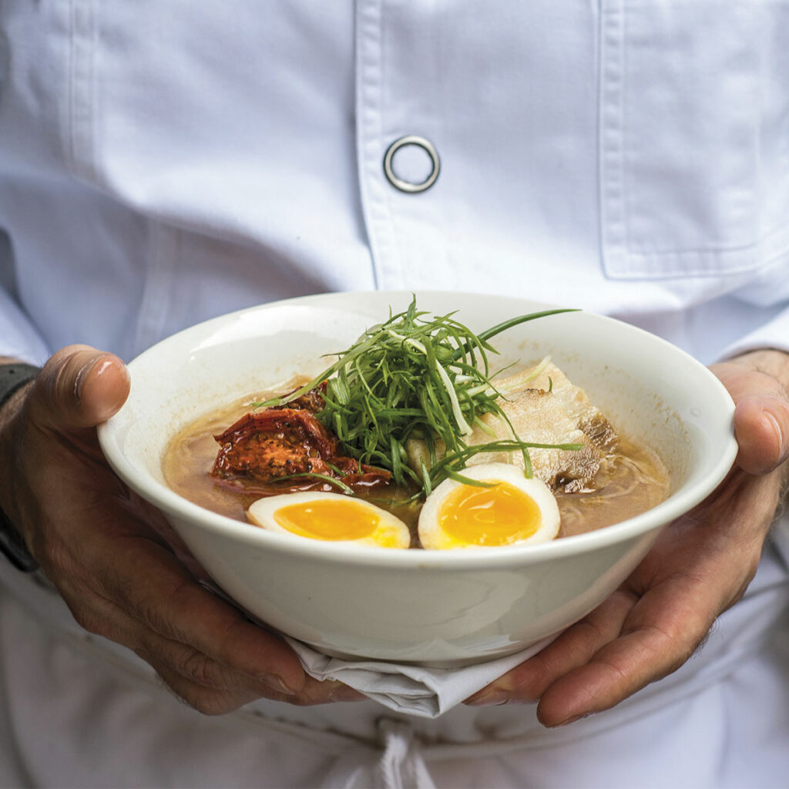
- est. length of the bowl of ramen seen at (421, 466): 21 cm
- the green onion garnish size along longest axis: 11 cm
